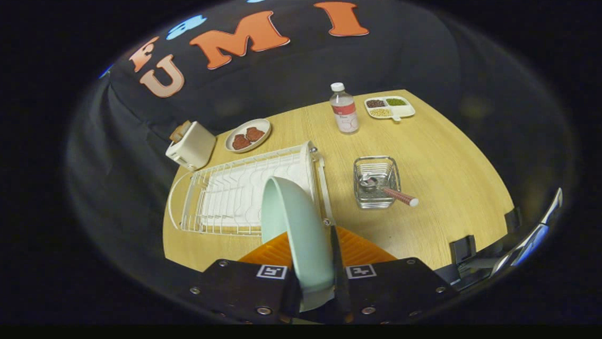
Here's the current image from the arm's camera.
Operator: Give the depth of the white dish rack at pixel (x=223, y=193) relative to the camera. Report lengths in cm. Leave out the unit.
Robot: 52.3
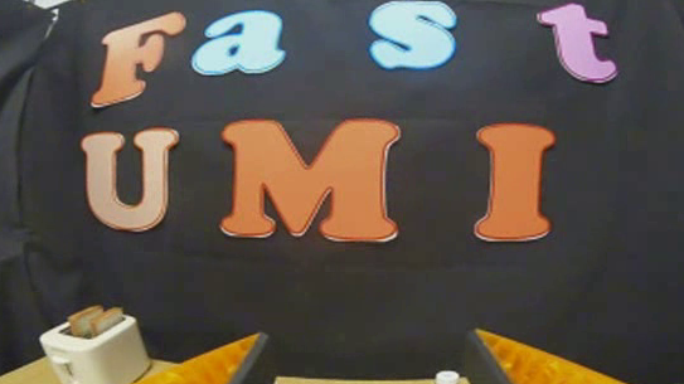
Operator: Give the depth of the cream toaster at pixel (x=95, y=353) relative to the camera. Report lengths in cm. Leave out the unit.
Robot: 55.8
